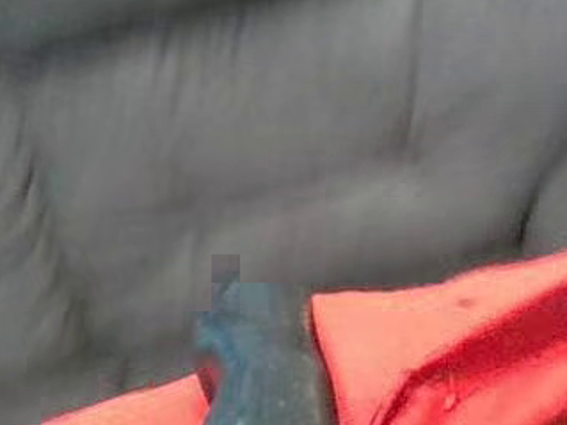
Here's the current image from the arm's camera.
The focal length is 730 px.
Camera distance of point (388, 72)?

approximately 73.2 centimetres

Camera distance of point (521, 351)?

approximately 6.3 centimetres

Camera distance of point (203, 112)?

approximately 72.5 centimetres

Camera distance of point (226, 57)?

approximately 72.6 centimetres

